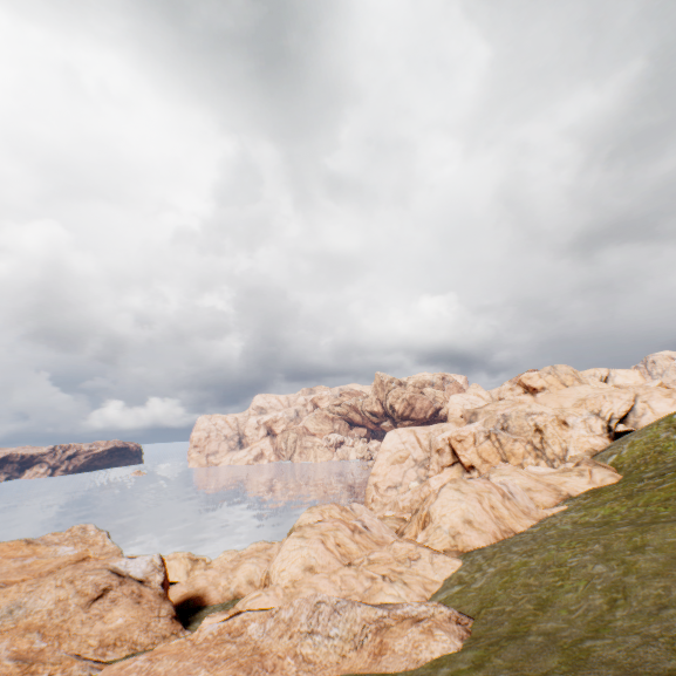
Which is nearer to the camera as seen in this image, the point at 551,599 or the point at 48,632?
the point at 551,599

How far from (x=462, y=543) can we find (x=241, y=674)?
74.1ft

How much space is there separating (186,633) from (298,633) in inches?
662

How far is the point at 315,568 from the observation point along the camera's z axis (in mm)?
29277

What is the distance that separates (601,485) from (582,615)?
4033cm

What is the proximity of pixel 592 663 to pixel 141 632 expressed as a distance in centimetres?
2901

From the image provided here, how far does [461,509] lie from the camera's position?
34445 mm

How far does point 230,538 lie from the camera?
76.0 meters

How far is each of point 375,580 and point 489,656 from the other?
12182 millimetres

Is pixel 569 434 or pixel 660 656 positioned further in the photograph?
pixel 569 434

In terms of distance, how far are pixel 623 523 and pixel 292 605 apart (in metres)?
24.0

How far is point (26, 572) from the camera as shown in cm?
3531

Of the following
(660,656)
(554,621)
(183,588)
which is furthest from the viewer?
(183,588)

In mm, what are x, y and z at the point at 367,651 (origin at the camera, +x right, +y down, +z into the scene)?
(1288, 13521, 15519)

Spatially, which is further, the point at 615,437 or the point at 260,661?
the point at 615,437

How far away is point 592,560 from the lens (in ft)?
64.2

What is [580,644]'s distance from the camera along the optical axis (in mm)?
12019

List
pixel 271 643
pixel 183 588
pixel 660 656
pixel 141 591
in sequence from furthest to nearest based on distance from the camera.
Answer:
pixel 183 588 → pixel 141 591 → pixel 271 643 → pixel 660 656

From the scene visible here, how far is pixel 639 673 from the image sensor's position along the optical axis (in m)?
9.04

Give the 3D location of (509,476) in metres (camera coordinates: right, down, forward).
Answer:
(23.26, 19.01, 49.34)

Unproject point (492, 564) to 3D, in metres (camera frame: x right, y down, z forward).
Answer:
(10.51, 15.43, 24.47)

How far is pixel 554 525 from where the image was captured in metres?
32.7

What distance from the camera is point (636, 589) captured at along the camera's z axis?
15.2m
